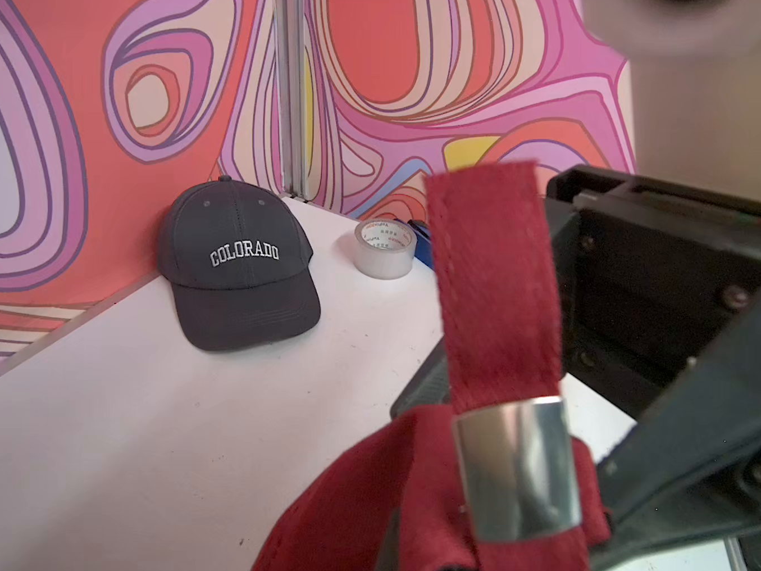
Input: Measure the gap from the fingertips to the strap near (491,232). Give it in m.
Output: ~0.073 m
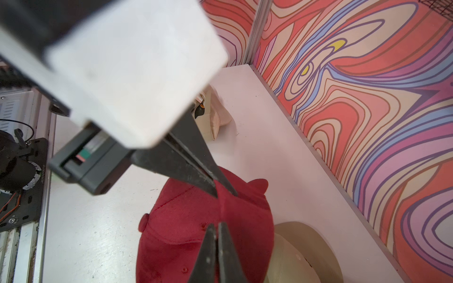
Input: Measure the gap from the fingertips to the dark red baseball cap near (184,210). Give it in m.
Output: ~0.060 m
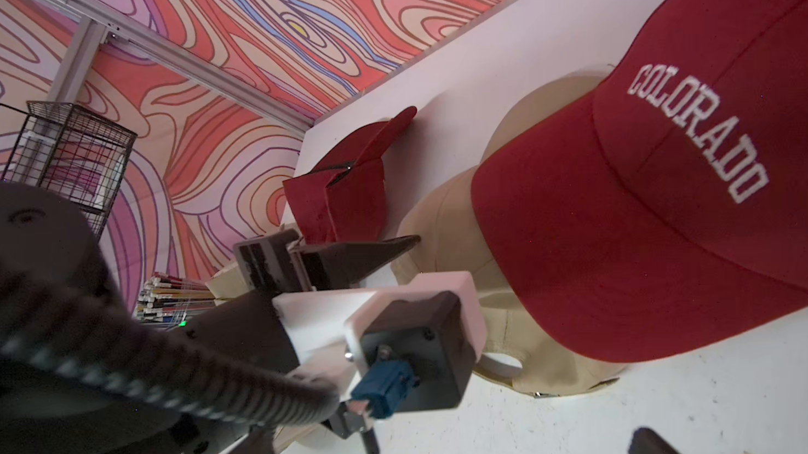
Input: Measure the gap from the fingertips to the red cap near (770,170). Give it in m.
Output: ~0.160 m
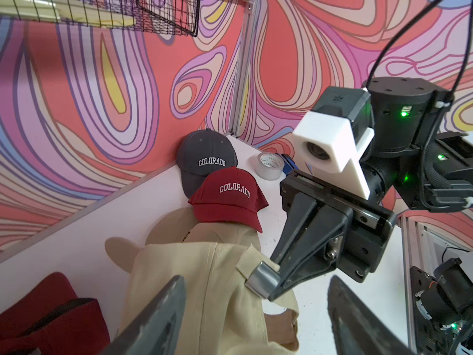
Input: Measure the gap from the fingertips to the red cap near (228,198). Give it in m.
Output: ~0.380 m
